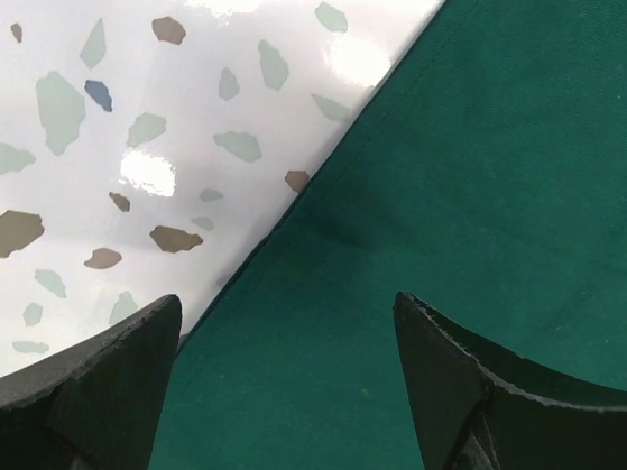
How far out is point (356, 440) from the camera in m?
0.22

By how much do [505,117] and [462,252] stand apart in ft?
0.18

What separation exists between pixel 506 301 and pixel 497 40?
105 millimetres

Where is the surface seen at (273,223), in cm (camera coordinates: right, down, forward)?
(-1.5, -0.4, 16.6)

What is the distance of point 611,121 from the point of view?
0.16m

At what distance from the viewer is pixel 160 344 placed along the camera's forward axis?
0.13 meters

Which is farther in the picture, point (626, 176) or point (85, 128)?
point (626, 176)

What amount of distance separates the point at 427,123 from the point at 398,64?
2.3cm

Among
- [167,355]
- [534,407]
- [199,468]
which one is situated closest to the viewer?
[534,407]

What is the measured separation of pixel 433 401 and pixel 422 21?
0.378 feet

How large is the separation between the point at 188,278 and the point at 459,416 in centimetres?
11.7

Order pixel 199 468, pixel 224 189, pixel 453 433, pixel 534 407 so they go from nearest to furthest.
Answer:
pixel 534 407 → pixel 453 433 → pixel 224 189 → pixel 199 468

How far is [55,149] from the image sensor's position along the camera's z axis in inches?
5.87

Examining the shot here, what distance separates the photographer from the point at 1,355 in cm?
18.2

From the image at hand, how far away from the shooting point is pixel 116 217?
6.32 inches

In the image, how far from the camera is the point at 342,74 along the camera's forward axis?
0.478 feet

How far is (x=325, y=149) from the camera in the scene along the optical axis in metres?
0.16

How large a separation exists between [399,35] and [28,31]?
0.12 m

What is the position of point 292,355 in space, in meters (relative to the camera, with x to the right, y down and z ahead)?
(-0.009, 0.052, 0.191)

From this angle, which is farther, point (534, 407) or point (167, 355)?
point (167, 355)

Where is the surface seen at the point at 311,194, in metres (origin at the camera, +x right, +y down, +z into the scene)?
(-0.001, -0.015, 0.162)

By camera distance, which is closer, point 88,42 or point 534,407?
point 534,407

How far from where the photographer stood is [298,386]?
0.653 feet
